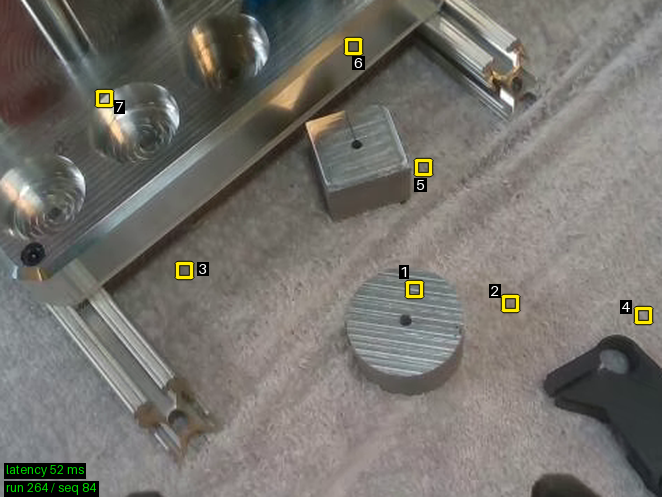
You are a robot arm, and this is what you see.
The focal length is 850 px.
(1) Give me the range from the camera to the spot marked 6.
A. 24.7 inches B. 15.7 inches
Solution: B
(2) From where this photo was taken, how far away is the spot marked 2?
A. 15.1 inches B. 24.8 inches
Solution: A
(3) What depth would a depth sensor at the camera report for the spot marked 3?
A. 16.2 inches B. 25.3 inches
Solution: A
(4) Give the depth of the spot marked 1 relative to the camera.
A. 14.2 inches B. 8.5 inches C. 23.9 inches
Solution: A
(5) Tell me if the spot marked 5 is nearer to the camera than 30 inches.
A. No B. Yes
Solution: B
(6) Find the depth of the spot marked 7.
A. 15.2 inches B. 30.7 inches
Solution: A
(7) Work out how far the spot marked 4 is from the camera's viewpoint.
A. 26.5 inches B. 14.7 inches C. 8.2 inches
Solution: B
